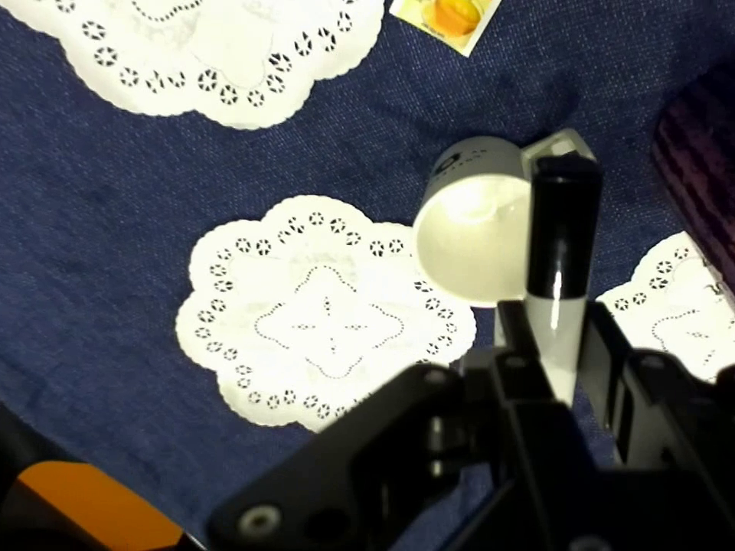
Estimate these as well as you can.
I want to know how far the black cap near column 567, row 177 is from the camera.
(1) 15.1cm
(2) 7.7cm
Answer: (1)
What does the black cap near column 567, row 177 measure lengthwise?
(1) 4.0cm
(2) 2.1cm
Answer: (1)
What gripper opening do I need for the black cap near column 567, row 177?
Answer: 1.7cm
